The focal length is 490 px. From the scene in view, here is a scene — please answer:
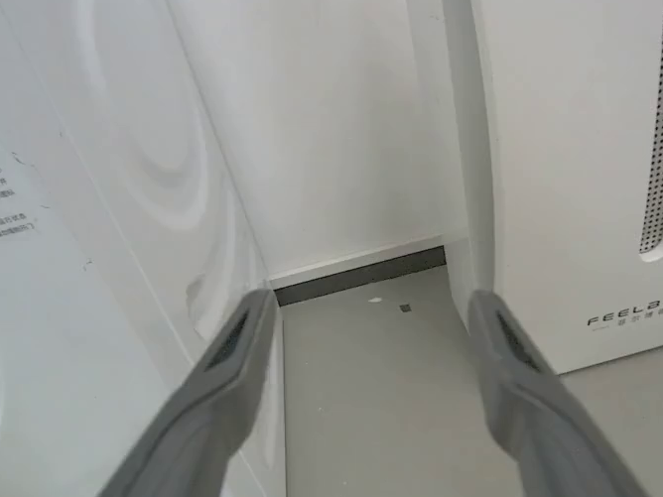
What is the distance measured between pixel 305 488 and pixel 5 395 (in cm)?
38.4

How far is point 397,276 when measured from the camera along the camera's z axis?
3.076ft

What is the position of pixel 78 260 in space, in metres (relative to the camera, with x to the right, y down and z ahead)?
(-0.146, 0.007, 0.291)

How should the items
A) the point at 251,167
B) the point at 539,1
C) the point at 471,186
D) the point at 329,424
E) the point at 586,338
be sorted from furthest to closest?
the point at 251,167 > the point at 329,424 > the point at 586,338 > the point at 471,186 > the point at 539,1

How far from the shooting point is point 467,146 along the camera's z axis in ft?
1.605

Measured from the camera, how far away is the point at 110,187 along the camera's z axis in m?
0.345

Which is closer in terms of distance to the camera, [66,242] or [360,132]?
[66,242]

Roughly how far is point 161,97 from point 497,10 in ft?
1.118

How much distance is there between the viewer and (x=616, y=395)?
0.590m

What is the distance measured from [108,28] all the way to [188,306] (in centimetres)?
24.4

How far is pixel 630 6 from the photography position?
0.390 meters

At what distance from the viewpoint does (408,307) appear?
2.797 ft

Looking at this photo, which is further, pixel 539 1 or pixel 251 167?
pixel 251 167

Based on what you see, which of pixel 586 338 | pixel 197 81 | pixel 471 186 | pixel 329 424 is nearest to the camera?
pixel 471 186

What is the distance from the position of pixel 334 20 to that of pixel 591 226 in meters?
0.463

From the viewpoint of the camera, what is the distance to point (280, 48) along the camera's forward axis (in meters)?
0.734

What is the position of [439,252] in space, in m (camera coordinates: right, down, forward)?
(0.203, 0.008, 0.913)

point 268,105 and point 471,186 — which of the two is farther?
point 268,105

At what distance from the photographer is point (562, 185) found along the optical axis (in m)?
0.467

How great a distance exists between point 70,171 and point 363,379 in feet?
1.768

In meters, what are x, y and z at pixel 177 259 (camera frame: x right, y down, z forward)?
(-0.136, 0.010, 0.439)

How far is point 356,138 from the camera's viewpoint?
2.631 ft

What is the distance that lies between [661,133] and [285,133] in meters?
0.523
